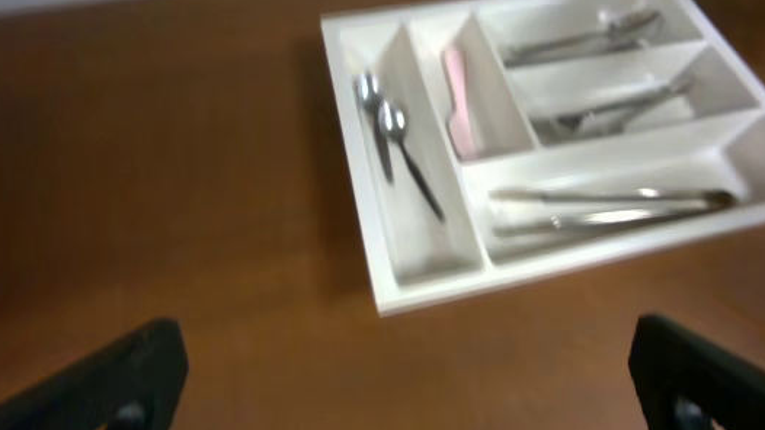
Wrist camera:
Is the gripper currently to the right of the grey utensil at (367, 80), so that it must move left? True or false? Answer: True.
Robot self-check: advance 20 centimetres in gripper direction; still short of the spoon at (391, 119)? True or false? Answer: True.
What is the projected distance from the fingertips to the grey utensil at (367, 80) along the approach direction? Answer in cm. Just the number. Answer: 43.4
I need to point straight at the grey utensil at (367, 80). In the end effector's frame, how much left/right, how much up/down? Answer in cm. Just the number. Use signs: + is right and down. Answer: (-4.8, 6.3)
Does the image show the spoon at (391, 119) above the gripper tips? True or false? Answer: True.
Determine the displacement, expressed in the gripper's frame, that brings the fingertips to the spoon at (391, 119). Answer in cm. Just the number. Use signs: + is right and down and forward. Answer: (-2.1, 9.3, 39.3)
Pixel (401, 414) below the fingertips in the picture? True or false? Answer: True.
